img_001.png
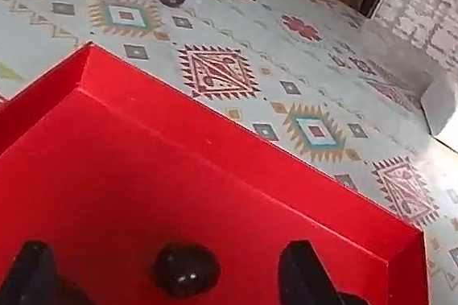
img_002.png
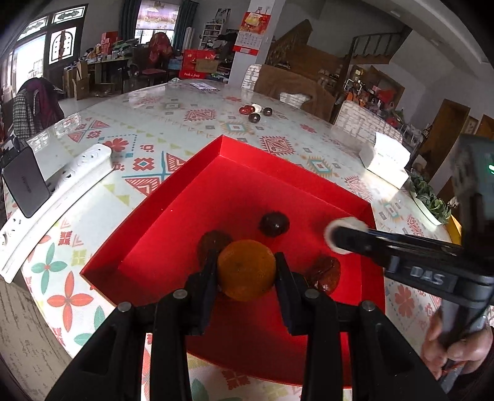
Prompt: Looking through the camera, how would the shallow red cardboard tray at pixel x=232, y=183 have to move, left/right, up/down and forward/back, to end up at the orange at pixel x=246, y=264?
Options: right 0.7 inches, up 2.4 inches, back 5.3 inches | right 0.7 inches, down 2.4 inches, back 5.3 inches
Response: right 0.7 inches, down 2.4 inches, back 5.3 inches

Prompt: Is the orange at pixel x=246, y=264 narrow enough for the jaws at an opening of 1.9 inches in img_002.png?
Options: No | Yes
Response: Yes

